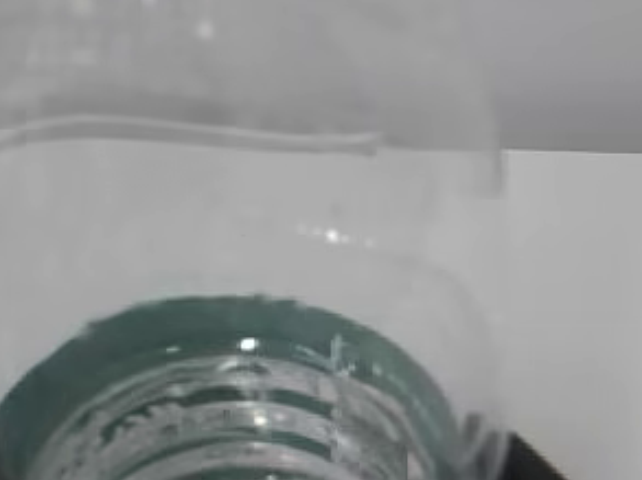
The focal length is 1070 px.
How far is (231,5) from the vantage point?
0.368m

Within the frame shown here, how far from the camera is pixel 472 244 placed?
0.311 m

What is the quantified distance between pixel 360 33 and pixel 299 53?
0.022m

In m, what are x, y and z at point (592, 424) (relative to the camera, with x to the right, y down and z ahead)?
(0.061, 0.042, 0.248)

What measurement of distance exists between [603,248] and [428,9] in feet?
0.331

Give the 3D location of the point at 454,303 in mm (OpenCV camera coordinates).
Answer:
(36, 17, 291)

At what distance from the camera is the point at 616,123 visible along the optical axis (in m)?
0.354

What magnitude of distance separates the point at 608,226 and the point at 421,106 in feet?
0.275

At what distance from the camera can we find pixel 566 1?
0.334 metres

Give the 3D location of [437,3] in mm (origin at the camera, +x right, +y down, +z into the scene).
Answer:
(37, -76, 350)

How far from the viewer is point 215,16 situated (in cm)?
37.1

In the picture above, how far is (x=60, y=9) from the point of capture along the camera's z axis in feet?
1.260

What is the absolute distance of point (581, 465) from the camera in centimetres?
23.8

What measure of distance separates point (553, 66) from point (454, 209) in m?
0.060

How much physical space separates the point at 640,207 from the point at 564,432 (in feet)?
0.307

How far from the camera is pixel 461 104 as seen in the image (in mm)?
362

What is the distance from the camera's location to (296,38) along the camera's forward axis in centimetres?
36.7
